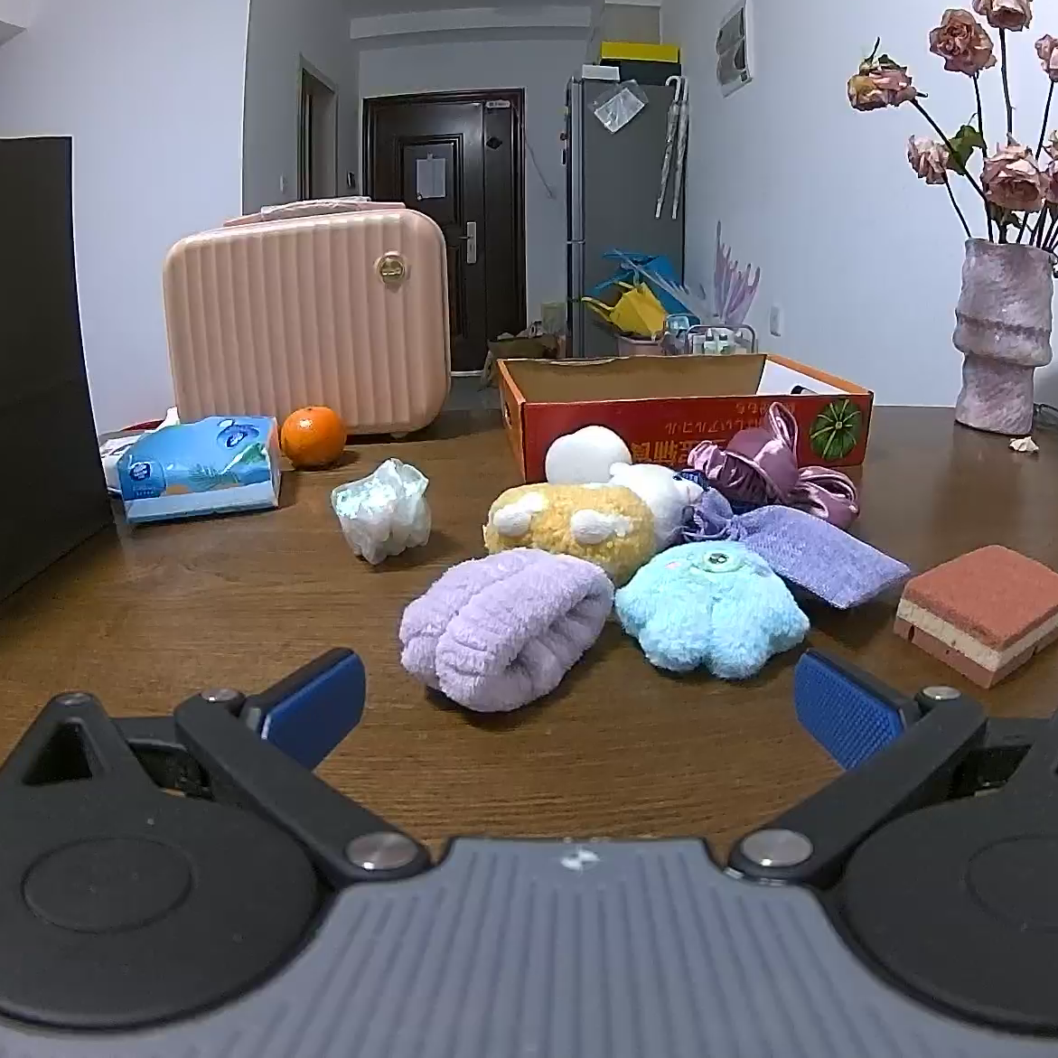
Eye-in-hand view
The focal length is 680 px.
How wide is the purple fuzzy roll, so I know how far to open the claw? Use millimetres.
69 millimetres.

How far is the blue plush at (713, 607) away from the vase at (1004, 309)? Use millimetres.
628 millimetres.

What's the camera depth reading for the vase? Use millimetres.
671 millimetres.

